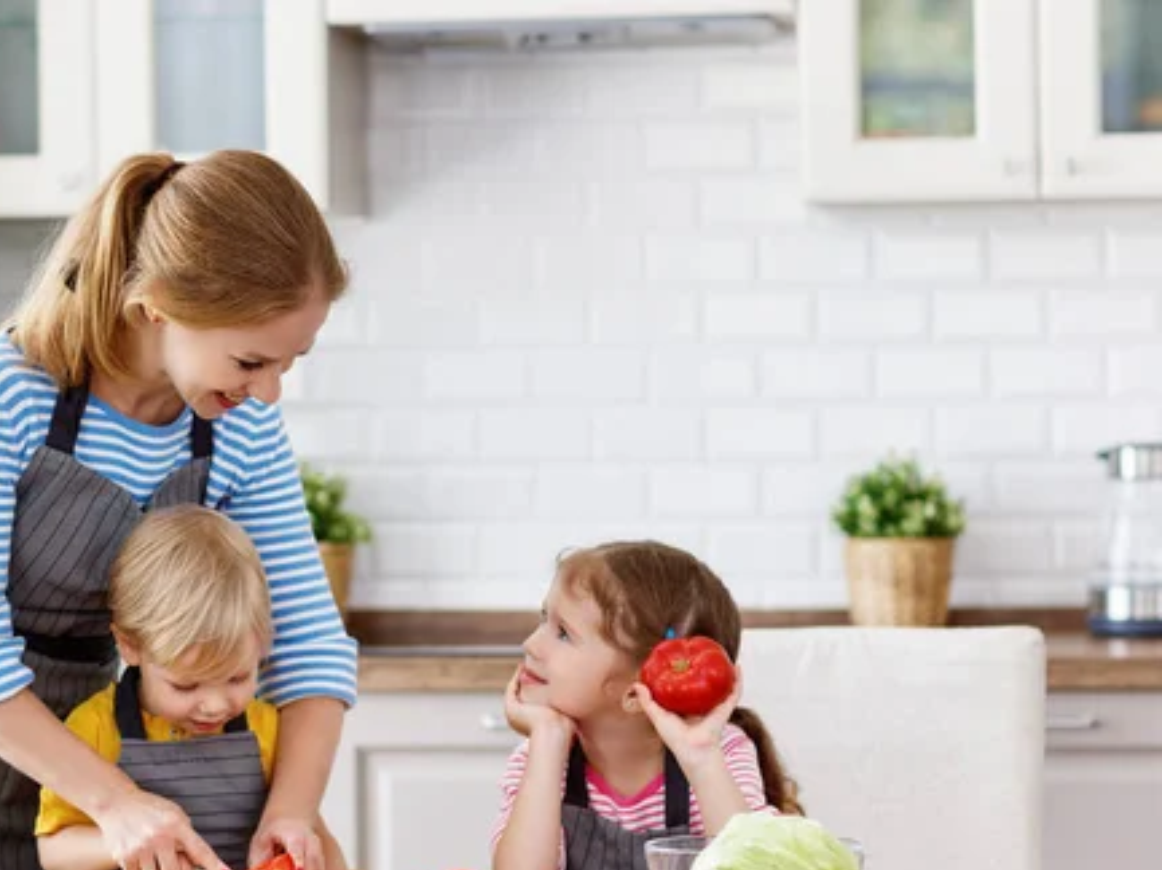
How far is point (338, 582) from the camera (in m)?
5.822
